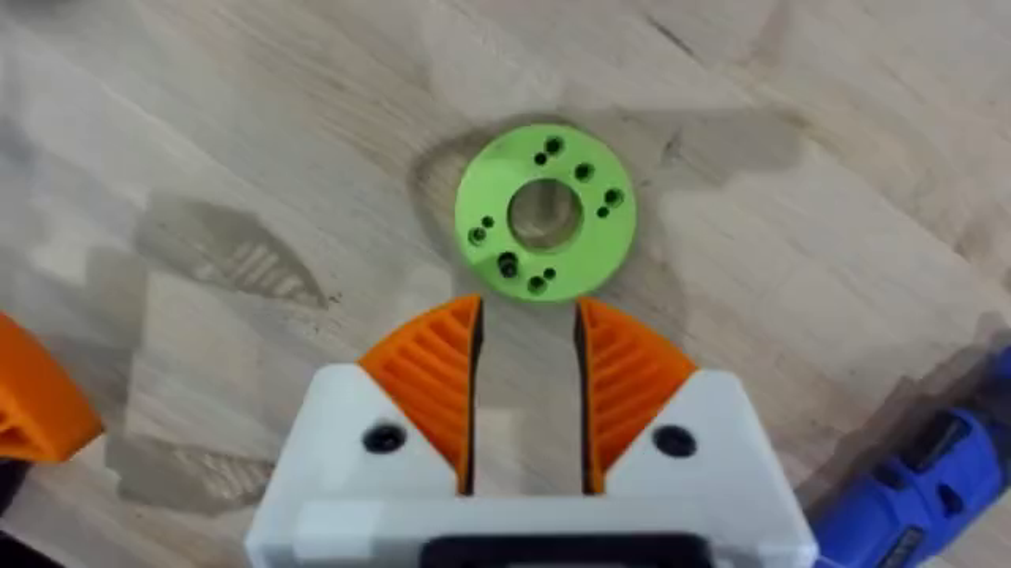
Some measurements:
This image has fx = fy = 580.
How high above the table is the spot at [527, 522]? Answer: 22 centimeters.
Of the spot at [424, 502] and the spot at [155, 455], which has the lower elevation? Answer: The spot at [155, 455].
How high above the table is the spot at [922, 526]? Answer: 4 centimeters.
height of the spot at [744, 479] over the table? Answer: 21 centimeters.
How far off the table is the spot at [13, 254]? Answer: 0 centimeters.
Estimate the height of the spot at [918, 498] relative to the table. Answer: 4 centimeters.
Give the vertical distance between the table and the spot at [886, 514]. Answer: 4 centimeters.
